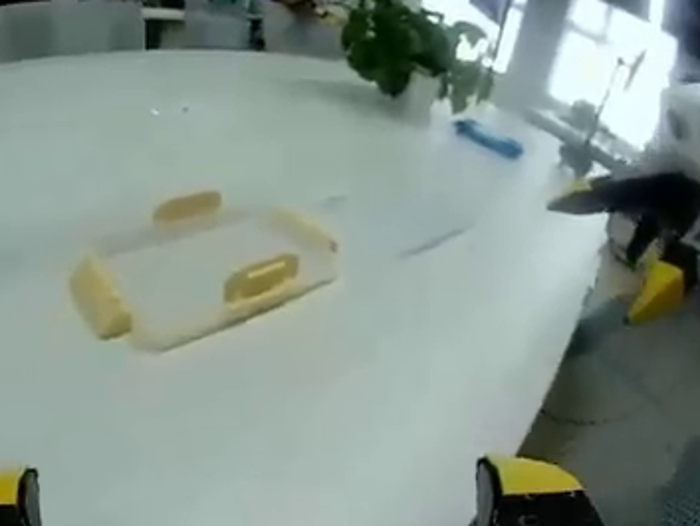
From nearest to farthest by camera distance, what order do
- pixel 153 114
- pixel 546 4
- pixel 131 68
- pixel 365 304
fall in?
pixel 365 304 < pixel 153 114 < pixel 131 68 < pixel 546 4

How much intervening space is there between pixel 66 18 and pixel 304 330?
3.574ft

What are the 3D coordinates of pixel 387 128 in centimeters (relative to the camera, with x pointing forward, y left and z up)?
(81.0, -8.2, 26.6)

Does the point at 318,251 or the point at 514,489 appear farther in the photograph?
the point at 318,251

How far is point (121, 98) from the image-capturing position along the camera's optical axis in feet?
1.913

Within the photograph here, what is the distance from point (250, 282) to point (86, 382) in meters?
0.117

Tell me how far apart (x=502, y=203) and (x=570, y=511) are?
2.052 ft

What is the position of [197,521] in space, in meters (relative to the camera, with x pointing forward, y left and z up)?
(0.153, 0.062, -0.116)

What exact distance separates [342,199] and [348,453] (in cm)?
30.8

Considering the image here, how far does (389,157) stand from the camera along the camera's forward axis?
25.42 inches

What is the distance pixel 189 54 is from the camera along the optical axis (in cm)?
104.5

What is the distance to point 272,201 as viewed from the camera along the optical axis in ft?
1.355

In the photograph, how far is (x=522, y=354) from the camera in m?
0.337

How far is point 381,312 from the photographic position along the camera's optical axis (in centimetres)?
32.0

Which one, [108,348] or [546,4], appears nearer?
[108,348]

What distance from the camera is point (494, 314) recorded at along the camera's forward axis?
371 mm

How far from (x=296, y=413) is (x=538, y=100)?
535.2 centimetres

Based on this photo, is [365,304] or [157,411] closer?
[157,411]

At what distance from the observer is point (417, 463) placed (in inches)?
8.60

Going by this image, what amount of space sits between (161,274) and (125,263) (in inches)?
1.18

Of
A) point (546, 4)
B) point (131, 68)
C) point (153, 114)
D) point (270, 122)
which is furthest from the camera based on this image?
point (546, 4)

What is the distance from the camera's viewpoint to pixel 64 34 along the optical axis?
0.791 m

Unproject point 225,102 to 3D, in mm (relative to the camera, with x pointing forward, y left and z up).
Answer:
(678, 209, 285)
